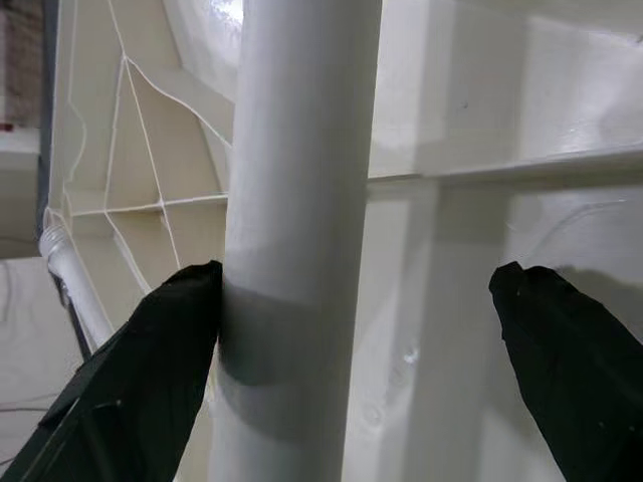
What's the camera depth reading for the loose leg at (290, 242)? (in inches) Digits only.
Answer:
3.2
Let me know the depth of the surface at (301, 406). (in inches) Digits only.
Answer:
3.3
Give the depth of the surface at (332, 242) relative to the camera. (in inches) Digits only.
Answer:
3.3
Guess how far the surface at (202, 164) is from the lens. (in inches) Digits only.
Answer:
8.6
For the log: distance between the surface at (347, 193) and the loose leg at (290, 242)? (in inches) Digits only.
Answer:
0.6
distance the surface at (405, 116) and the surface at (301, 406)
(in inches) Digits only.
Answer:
3.8
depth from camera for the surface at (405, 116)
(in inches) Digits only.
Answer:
5.4
